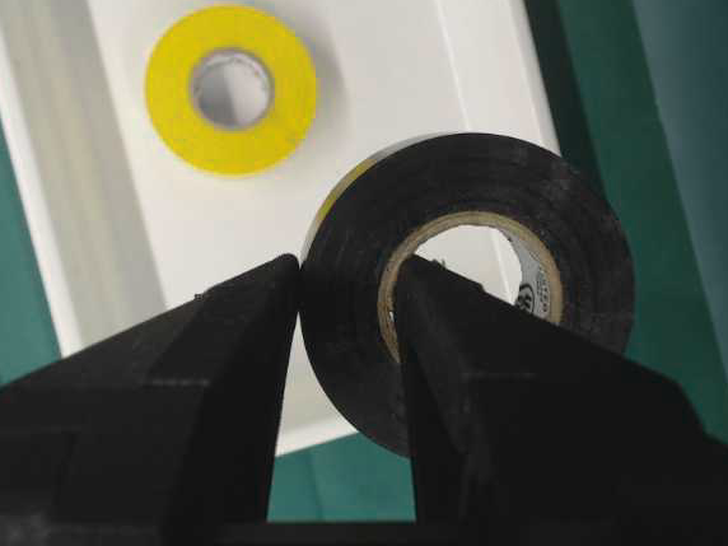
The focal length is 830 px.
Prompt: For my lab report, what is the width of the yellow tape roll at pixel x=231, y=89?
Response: The span of the yellow tape roll at pixel x=231, y=89 from edge to edge is 2.9 inches.

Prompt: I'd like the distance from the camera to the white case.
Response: From the lens, the white case is about 14.3 inches away.

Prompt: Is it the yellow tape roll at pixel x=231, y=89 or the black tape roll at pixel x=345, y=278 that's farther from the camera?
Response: Given the yellow tape roll at pixel x=231, y=89 and the black tape roll at pixel x=345, y=278, the farther one from the lens is the yellow tape roll.

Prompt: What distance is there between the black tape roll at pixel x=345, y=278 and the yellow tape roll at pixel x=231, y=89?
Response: Between the black tape roll at pixel x=345, y=278 and the yellow tape roll at pixel x=231, y=89, the distance is 9.3 inches.

